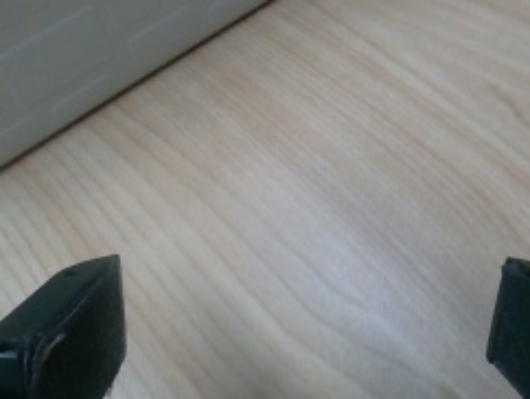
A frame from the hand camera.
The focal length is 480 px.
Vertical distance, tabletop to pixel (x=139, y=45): 1.7 cm
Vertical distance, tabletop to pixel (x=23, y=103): 2.2 cm
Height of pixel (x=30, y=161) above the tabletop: 0.0 cm
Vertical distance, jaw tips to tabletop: 2.6 cm
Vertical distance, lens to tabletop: 12.8 cm
